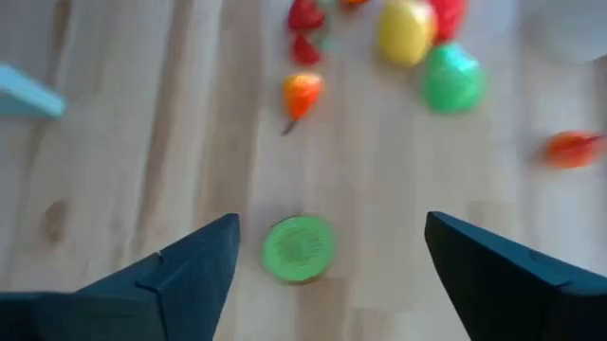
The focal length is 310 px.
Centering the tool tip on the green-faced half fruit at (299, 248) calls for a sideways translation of 2 centimetres to the left.
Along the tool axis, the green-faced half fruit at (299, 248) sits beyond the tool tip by 8 centimetres.
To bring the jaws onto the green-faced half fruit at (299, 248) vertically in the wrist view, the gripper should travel 7 centimetres down.
